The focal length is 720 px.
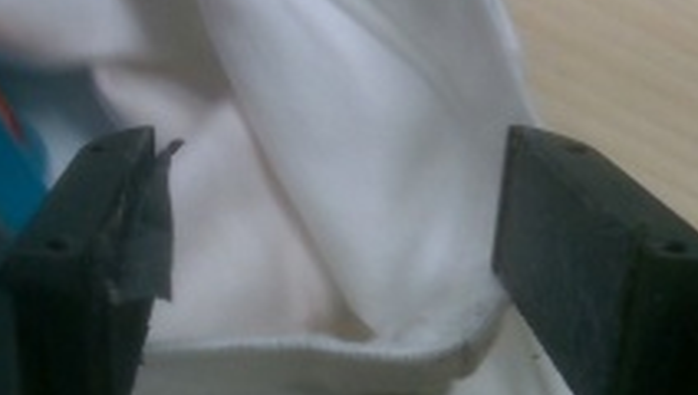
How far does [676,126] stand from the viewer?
0.671 ft

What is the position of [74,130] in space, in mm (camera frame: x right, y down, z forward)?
(-83, -20, 206)

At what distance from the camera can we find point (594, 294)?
0.274ft

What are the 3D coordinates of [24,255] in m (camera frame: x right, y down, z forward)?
(-0.032, 0.006, 0.069)

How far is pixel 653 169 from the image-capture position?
0.20 metres

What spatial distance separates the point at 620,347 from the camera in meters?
0.08

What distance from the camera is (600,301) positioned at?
83 millimetres

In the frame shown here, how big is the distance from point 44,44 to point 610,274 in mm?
180

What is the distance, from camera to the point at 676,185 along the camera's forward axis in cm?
19.8

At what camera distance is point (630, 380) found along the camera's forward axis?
0.261 ft

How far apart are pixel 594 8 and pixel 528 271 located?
142mm

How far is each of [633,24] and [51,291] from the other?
0.19 m

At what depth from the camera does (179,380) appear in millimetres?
181

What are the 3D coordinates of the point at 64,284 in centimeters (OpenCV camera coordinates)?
(-2.8, 0.9, 6.9)

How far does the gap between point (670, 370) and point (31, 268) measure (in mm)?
65

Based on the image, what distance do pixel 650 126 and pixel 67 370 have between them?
176mm

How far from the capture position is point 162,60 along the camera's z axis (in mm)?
212
